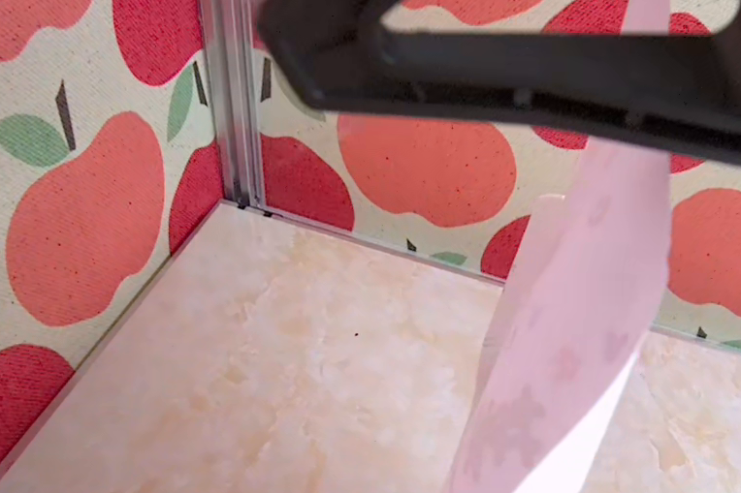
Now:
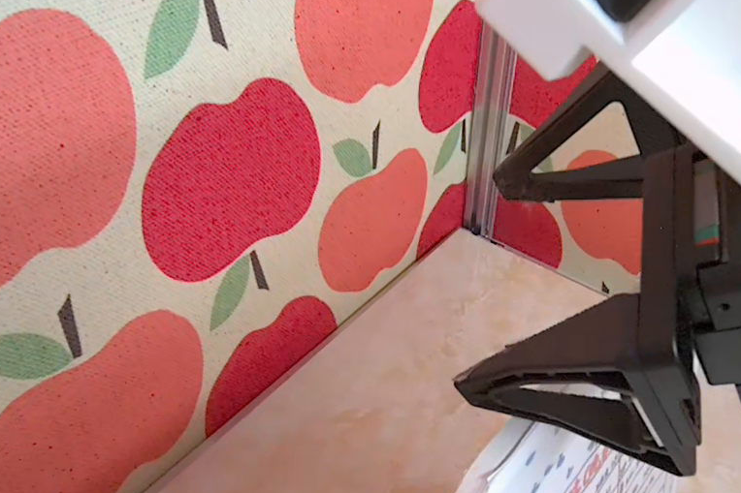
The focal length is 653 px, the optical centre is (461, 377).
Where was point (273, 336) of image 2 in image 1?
out of view
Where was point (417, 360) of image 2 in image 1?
[195, 397]
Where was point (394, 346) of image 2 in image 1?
[158, 384]
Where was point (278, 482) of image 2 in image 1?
out of view
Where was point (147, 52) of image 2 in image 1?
out of view
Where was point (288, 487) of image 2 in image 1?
out of view
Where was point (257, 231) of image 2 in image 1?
out of view
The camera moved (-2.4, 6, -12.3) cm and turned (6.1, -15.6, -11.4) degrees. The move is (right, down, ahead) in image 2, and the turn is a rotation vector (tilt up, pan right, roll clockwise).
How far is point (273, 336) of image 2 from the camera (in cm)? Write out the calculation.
Match in image 1: out of view, so can't triangulate
Depth ≈ 63.6 cm
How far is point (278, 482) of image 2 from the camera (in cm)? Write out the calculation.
Match in image 1: out of view, so can't triangulate
Depth ≈ 55.5 cm
